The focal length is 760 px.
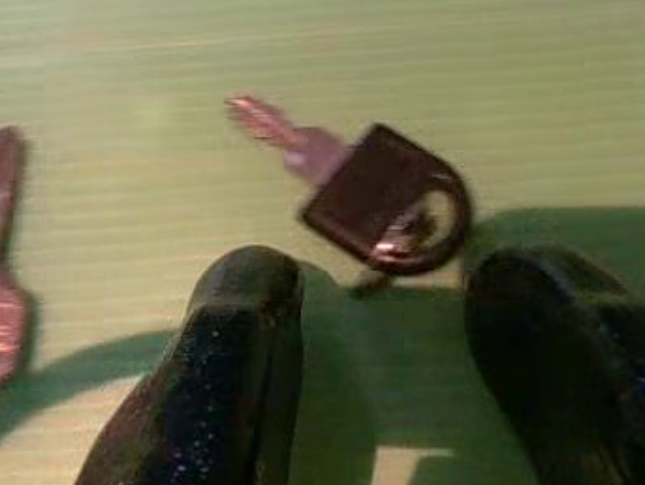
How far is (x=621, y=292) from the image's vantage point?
91 mm

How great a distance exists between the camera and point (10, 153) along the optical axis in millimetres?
124

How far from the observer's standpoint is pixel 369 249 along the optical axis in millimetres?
112

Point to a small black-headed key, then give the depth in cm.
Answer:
(382,192), 11.4 cm

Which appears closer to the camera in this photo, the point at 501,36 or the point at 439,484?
the point at 439,484

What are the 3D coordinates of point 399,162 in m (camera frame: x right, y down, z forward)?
(0.012, -0.012, 0.116)

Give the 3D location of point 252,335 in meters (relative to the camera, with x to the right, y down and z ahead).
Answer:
(-0.008, 0.010, 0.085)

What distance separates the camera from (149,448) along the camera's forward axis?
0.066 meters

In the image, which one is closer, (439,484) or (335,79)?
(439,484)

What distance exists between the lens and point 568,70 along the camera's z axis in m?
0.122

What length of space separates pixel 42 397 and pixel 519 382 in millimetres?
67

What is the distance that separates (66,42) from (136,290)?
48mm

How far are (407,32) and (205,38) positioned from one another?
3.4cm

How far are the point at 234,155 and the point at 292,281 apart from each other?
2.6 cm

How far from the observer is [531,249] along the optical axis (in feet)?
0.347

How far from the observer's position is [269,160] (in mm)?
120

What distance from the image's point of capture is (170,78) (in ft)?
0.419
